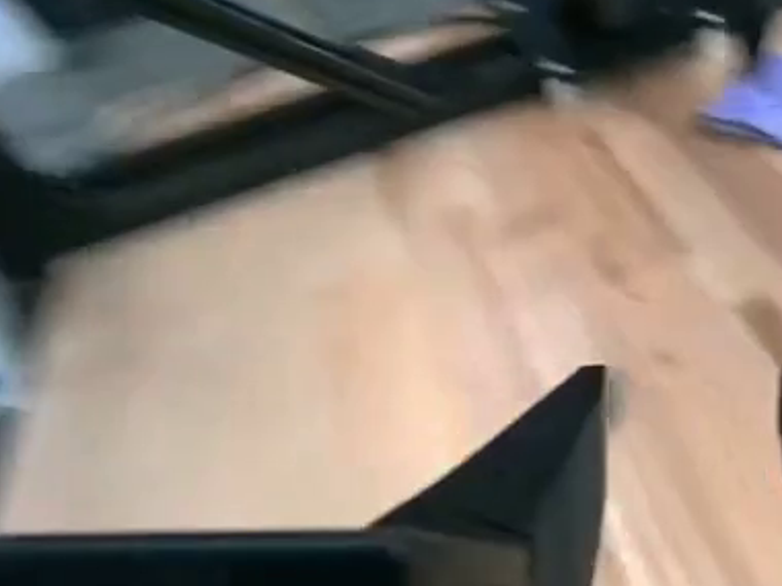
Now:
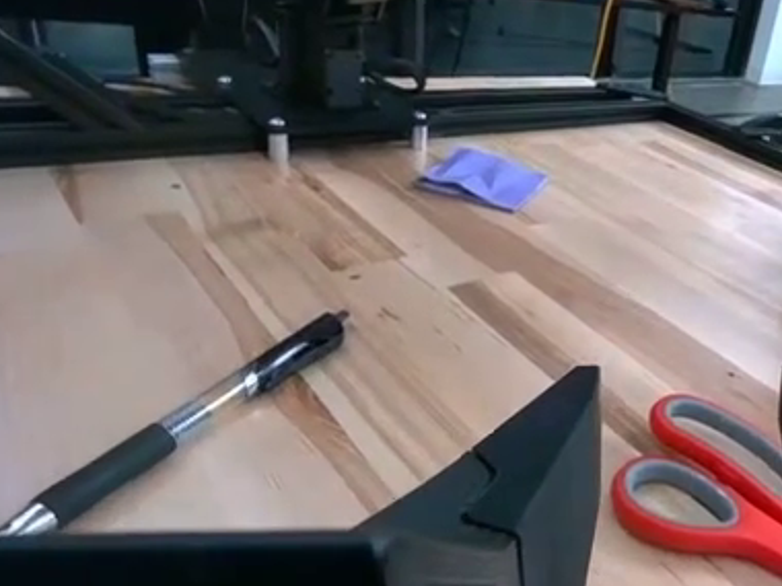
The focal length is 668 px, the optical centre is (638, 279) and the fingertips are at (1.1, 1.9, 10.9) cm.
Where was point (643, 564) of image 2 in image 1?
out of view
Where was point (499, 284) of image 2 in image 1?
out of view
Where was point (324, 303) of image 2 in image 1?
[593, 345]
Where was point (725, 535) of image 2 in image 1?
out of view
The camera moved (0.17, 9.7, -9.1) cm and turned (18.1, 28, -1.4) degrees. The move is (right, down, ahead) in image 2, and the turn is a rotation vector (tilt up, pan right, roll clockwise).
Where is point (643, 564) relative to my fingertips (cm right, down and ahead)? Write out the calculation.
Match in image 1: out of view, so can't triangulate
Estimated depth ≈ 21.9 cm
Right of the camera = (x - centre x) * depth / focal length = (643 - 638) * 21.9 / 668 = 0.2 cm
Down from the camera = (y - centre y) * depth / focal length = (564 - 279) * 21.9 / 668 = 9.3 cm
From the fingertips = (right, down, depth) - fingertips = (0.2, 9.3, 21.9) - (1.1, 1.9, 10.9) = (-0.9, 7.4, 11.0) cm
Between the fingers? no
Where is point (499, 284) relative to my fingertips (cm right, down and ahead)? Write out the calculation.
Match in image 1: out of view, so can't triangulate
Estimated depth ≈ 36.2 cm
Right of the camera = (x - centre x) * depth / focal length = (499 - 638) * 36.2 / 668 = -7.5 cm
Down from the camera = (y - centre y) * depth / focal length = (284 - 279) * 36.2 / 668 = 0.3 cm
From the fingertips = (right, down, depth) - fingertips = (-7.5, 0.3, 36.2) - (1.1, 1.9, 10.9) = (-8.6, -1.6, 25.3) cm
Between the fingers? no
